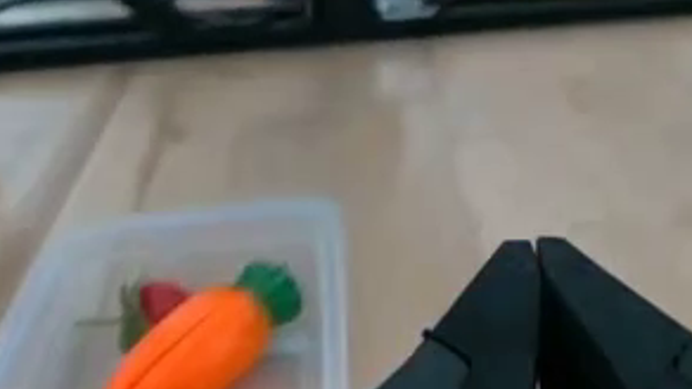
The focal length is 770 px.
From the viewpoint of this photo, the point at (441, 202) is four hundred twenty-six millimetres away.
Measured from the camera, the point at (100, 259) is four hundred sixteen millimetres away.
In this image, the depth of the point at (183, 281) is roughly three hundred ninety-two millimetres.
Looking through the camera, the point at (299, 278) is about three hundred eighty-four millimetres away.
